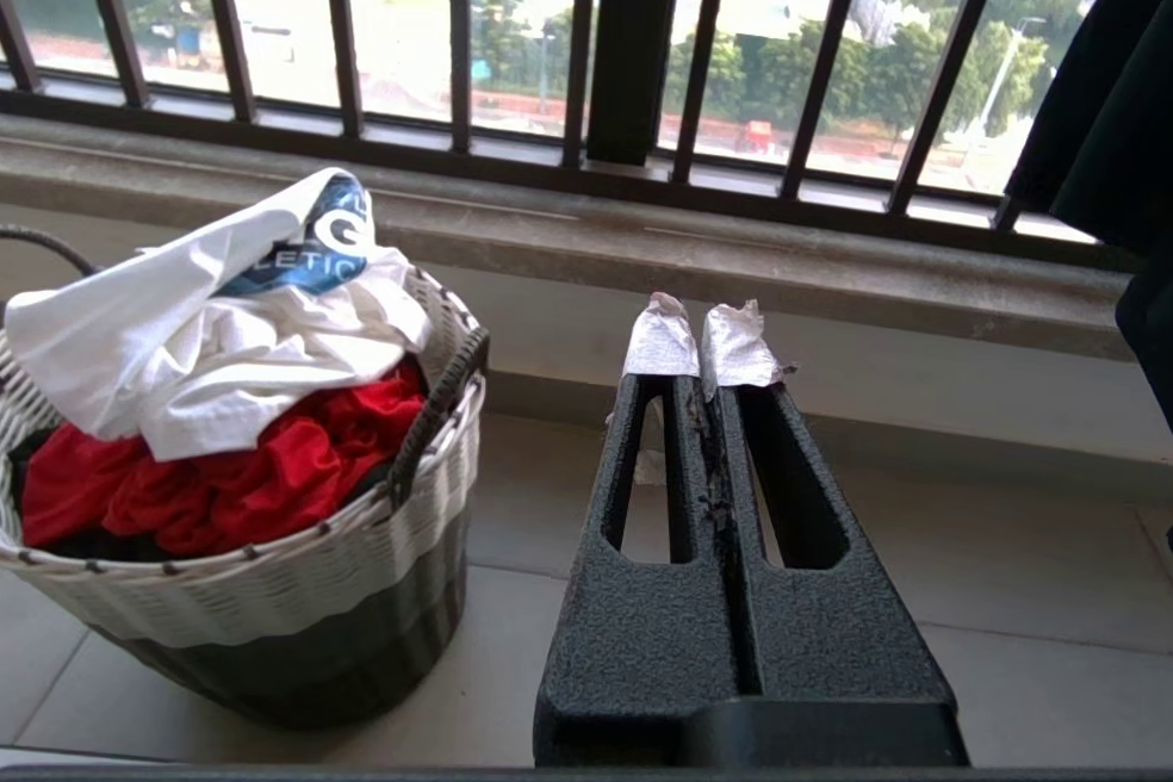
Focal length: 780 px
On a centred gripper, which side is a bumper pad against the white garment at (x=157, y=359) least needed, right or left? right
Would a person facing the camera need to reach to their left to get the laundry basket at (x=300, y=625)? no
